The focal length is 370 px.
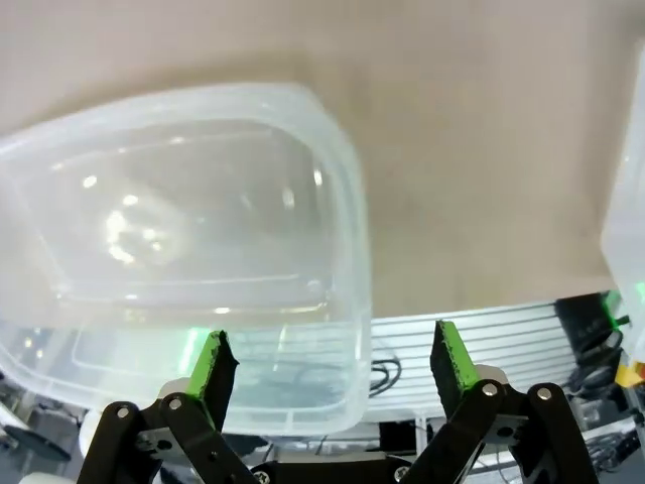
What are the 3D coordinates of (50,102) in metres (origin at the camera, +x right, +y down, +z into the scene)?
(-0.199, -0.105, 0.194)

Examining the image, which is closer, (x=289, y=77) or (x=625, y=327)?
(x=289, y=77)

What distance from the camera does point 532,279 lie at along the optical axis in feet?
0.830

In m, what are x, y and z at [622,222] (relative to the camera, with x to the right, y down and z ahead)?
(0.226, -0.020, 0.215)

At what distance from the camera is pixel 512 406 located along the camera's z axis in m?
0.088

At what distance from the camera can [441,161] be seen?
0.206 metres

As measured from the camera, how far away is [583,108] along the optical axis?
171 millimetres

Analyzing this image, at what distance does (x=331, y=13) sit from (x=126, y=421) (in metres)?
0.194

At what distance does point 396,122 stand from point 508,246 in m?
0.120

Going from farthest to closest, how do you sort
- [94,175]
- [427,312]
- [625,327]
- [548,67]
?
1. [625,327]
2. [427,312]
3. [94,175]
4. [548,67]

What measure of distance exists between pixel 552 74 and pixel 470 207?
100 mm

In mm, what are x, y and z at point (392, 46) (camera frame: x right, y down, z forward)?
(34, -104, 168)

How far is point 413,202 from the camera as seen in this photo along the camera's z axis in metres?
0.224

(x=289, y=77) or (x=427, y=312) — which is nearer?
(x=289, y=77)

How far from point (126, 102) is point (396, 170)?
0.174 metres

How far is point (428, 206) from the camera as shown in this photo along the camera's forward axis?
225 millimetres

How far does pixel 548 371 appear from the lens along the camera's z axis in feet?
1.793

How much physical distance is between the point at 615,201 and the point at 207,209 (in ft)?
0.944

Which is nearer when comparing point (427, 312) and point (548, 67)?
point (548, 67)

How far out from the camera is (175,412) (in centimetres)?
8.8

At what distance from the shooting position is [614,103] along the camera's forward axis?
6.46 inches

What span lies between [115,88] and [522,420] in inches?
10.37

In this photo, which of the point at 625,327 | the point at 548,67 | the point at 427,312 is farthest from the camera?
the point at 625,327
